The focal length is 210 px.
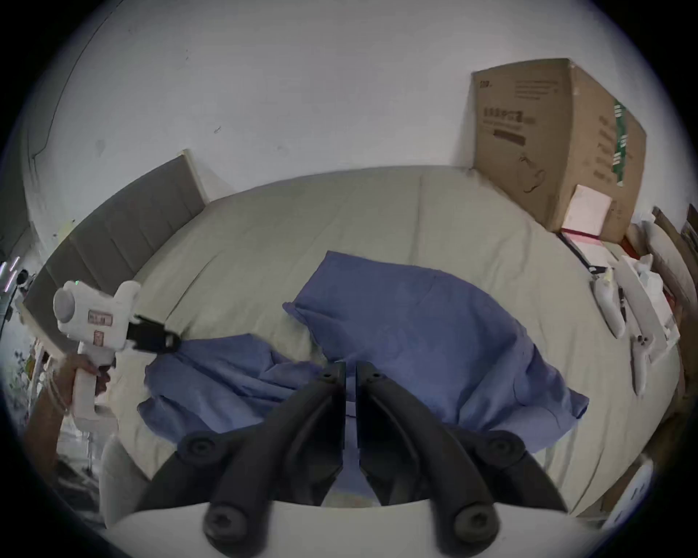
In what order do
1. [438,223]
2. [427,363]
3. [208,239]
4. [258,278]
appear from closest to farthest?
1. [427,363]
2. [258,278]
3. [438,223]
4. [208,239]

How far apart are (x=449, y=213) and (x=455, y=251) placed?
16.4 centimetres

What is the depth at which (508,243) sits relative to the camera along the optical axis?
13.88 inches

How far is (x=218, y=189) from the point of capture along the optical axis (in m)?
0.992

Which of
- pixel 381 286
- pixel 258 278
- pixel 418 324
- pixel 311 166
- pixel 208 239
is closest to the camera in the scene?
pixel 418 324

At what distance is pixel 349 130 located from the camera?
76.7cm

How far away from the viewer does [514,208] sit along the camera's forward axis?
46.6 centimetres

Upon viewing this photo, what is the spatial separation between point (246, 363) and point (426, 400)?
0.220 meters

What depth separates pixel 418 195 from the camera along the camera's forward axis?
557 millimetres

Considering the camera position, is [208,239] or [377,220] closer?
[377,220]

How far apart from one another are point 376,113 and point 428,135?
0.253 meters

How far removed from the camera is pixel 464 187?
0.592 metres

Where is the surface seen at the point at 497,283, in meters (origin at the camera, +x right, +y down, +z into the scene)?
(0.245, 0.007, 0.284)

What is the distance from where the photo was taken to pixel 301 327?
284 millimetres

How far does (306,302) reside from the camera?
31.0 centimetres

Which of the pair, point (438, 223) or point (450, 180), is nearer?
point (438, 223)

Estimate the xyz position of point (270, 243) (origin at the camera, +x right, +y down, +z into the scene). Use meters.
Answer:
(-0.188, -0.088, 0.470)

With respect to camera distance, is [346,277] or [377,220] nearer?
[346,277]

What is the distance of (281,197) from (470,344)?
0.757 metres

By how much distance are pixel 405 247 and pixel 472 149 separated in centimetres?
81.8

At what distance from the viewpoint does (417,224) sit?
43.8 cm

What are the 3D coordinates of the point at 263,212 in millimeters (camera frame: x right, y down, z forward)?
(-288, -228, 638)

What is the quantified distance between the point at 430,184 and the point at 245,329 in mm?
677
